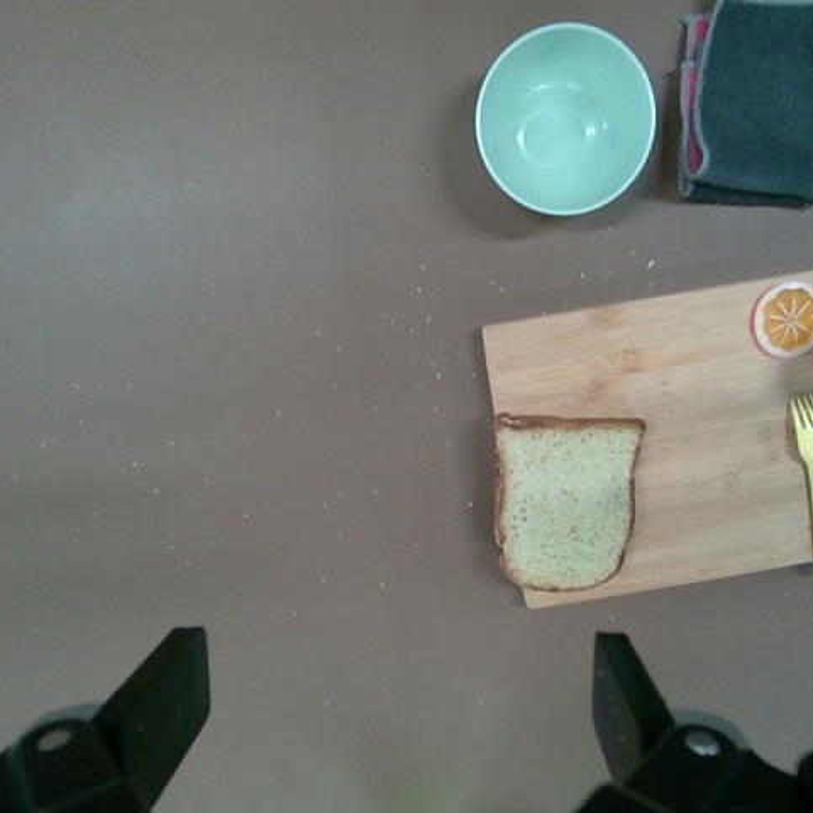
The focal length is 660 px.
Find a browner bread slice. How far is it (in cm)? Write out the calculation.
Pixel: (564, 495)
Opposite edges: (563, 589), (570, 418)
Span in the image = √((570 - 563)² + (589 - 418)²) = 171 px
Physical span ≈ 14.0 cm
Depth = focal length × physical span / span in the image = 660 × 14.0 / 171 = 54.0 cm
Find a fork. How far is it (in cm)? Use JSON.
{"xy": [812, 432], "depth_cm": 50.5}
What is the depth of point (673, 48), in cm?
47.2
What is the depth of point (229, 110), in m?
0.478
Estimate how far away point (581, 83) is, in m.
0.452
